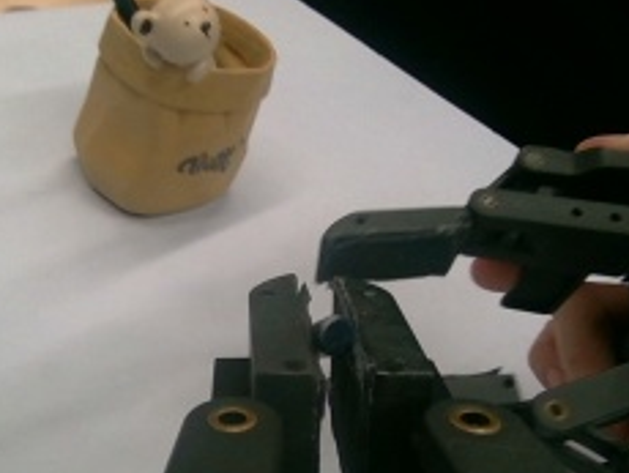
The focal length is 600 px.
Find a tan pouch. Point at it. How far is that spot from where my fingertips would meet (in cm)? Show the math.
Where the fingertips would meet: at (309, 332), depth ≈ 11.2 cm
Tan pouch: at (162, 124), depth ≈ 25.2 cm
Forward = object depth - fingertip depth = 25.2 - 11.2 = 14.0 cm
Right of the fingertips ≈ -5.0 cm
Down from the fingertips ≈ -8.6 cm
Straight-line distance = sqrt(forward^2 + right^2 + down^2) = sqrt(14.0^2 + (-5.0)^2 + (-8.6)^2) = 17.2 cm
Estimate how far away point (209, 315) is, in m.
0.262
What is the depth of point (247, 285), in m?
0.282
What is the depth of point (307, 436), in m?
0.083
